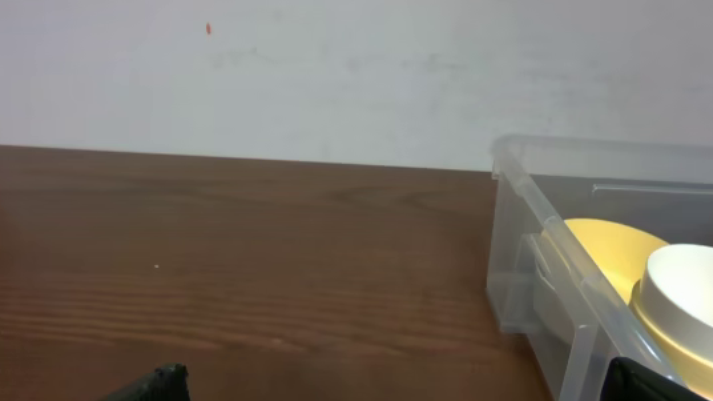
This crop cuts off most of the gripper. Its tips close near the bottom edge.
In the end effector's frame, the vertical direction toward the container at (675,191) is down.
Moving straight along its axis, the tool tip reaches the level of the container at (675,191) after 11.3 in.
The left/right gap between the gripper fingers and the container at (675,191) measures 10.0 in right.
